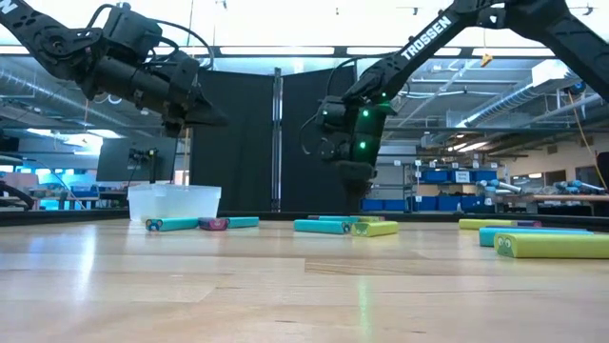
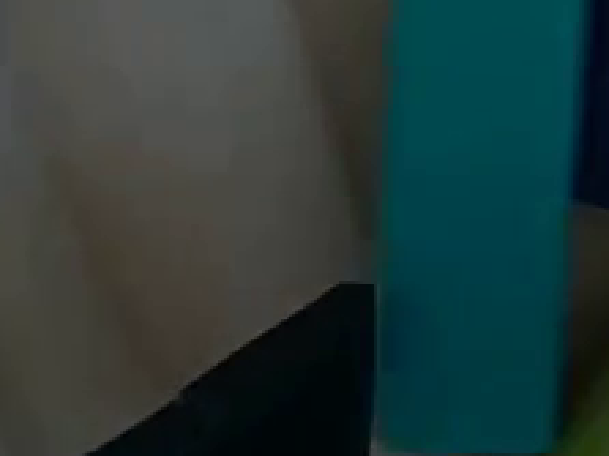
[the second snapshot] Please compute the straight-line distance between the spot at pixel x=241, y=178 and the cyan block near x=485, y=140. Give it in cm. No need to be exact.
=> Approximately 4 cm.
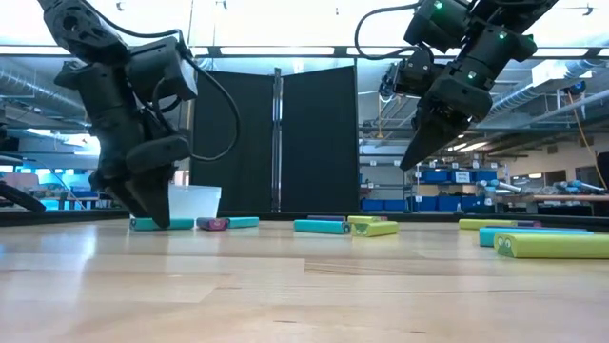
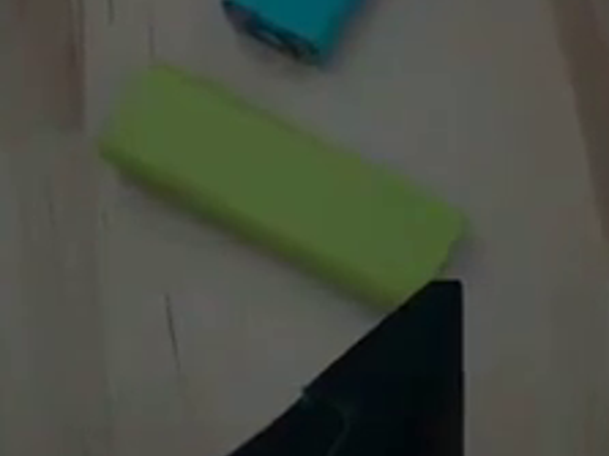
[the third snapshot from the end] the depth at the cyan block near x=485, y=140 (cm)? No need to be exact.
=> Approximately 11 cm.
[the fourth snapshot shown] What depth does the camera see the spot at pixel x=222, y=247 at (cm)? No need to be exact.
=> Approximately 20 cm.
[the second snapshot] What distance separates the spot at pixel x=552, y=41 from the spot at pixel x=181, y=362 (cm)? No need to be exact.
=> Approximately 7 cm.
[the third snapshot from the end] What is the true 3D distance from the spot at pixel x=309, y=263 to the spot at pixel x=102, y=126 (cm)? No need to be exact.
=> Approximately 3 cm.
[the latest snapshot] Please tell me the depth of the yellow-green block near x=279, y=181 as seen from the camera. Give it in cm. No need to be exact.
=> Approximately 18 cm.
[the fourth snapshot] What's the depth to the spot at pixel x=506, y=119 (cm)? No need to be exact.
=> Approximately 20 cm.
